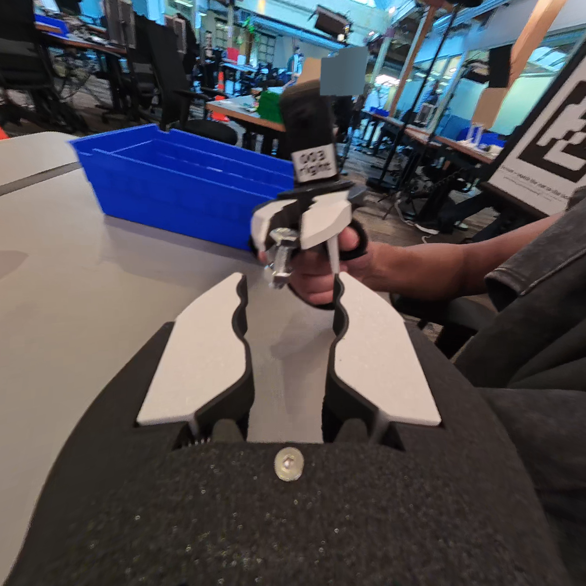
The spot at (323, 497) to the spot at (568, 225), how far? I need it in centimeters.

Roughly 40.2cm in a straight line.

The spot at (181, 210) to the spot at (34, 400), how far? I need it in centimeters.

Roughly 27.3cm in a straight line.

The spot at (565, 297) to the spot at (420, 153), how far? I need it in centimeters.

Roughly 328.6cm in a straight line.

In this picture, how far from the camera is the spot at (181, 210)? I need it in centimeters.

Somewhere near 36.6cm.

Tell me how far into the scene the spot at (420, 153) sits, measured from the camera. I need it in centimeters.

Depth: 285.4cm.

I need to know which is nearer the camera, the spot at (537, 422) or the spot at (568, 225).

The spot at (537, 422), by the look of it.

The spot at (34, 400) or the spot at (565, 297): which one is farther away from the camera?

the spot at (565, 297)

What is the depth value of the spot at (323, 497)? I need it in centimeters.

The camera is 4.5cm from the spot at (323, 497).

